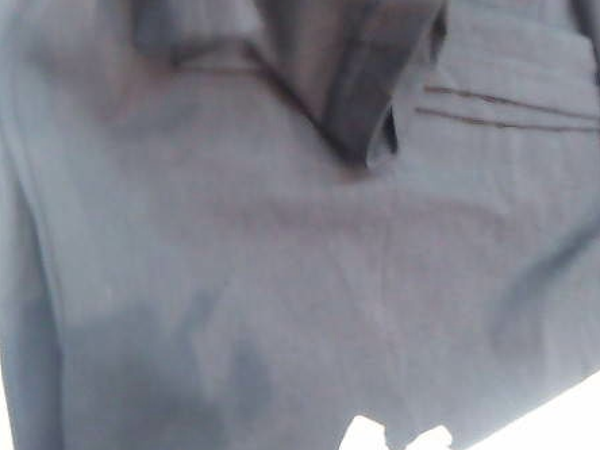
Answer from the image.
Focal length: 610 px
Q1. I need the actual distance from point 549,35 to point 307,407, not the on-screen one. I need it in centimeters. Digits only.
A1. 23.5

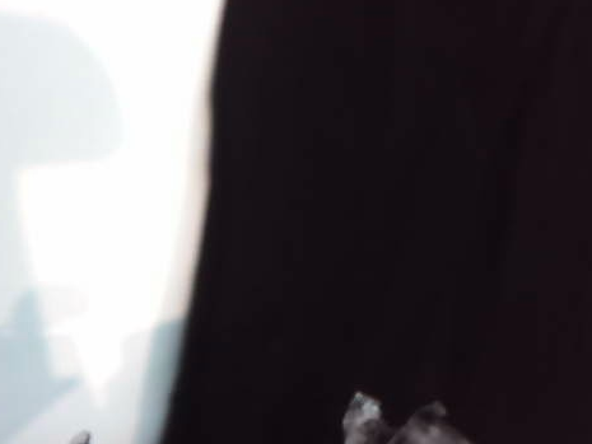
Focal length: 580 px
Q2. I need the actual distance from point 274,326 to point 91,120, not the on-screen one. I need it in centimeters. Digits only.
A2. 7.4

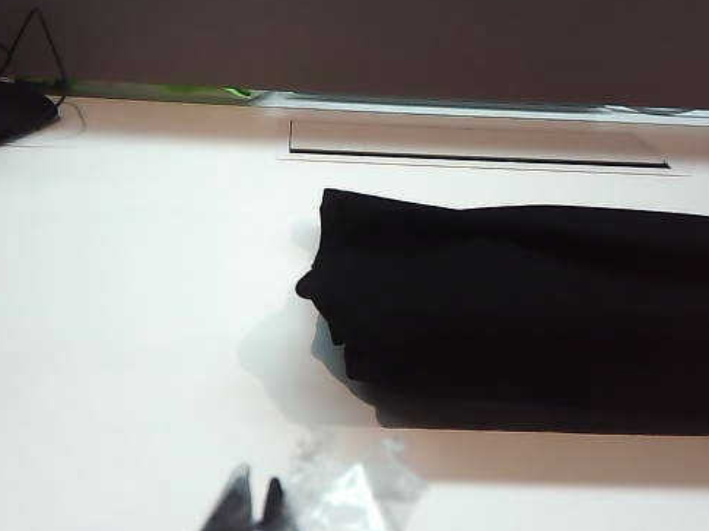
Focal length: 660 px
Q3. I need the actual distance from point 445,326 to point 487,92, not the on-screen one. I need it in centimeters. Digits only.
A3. 46.6

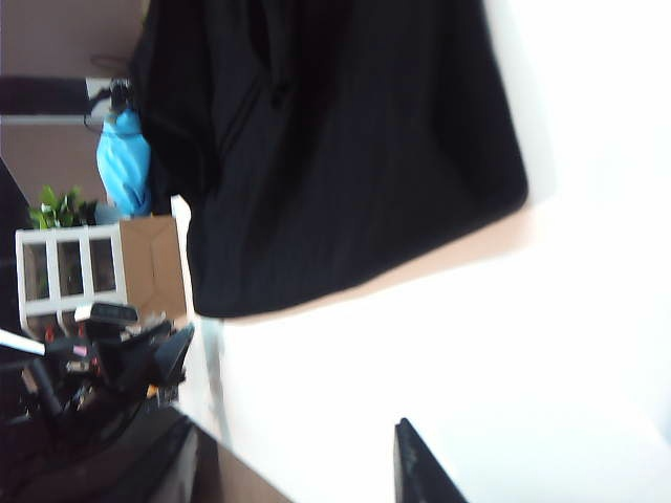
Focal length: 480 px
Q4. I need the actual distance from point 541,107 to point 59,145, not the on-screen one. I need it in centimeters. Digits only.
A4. 135.1

